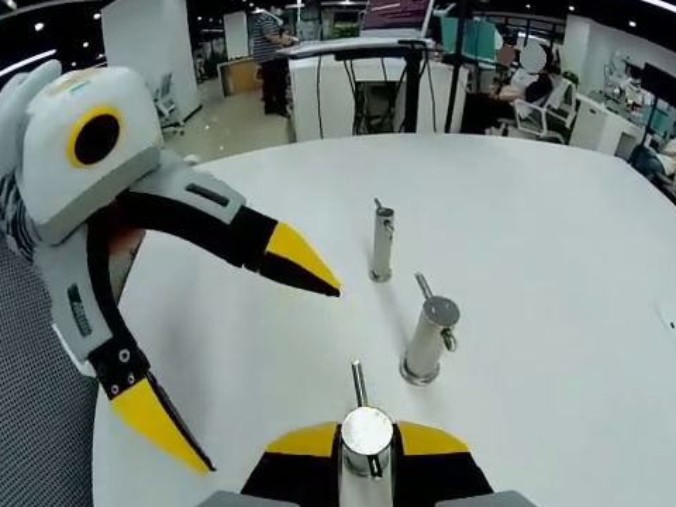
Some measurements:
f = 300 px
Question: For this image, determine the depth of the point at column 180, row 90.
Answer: The camera is separated from the point at column 180, row 90 by 302.9cm.

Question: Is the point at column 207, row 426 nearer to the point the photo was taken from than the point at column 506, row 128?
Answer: Yes

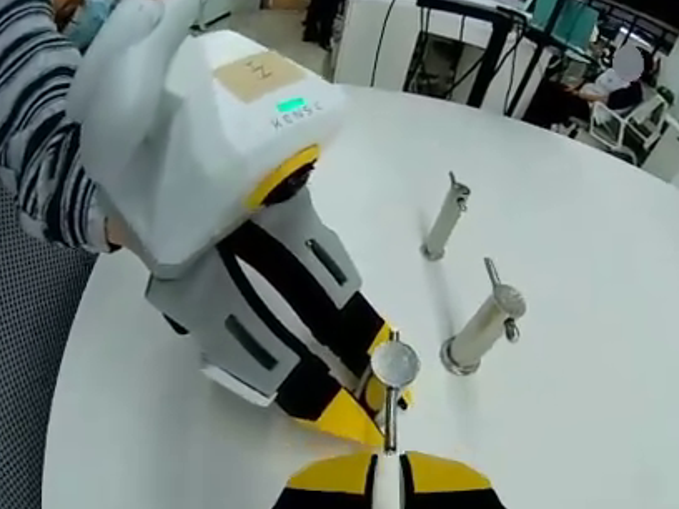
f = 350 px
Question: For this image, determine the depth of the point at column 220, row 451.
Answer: The camera is separated from the point at column 220, row 451 by 15.2cm.

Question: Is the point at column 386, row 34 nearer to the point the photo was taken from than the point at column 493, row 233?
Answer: No

